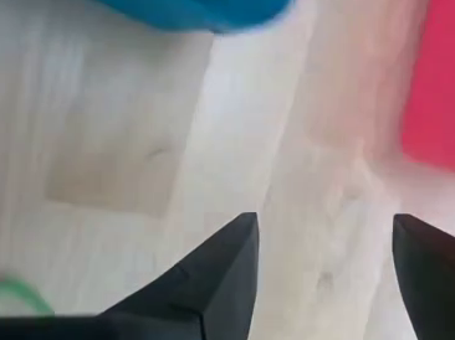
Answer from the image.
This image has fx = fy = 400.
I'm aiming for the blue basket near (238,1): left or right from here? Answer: left
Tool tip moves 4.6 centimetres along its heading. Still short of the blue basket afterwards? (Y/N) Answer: Y
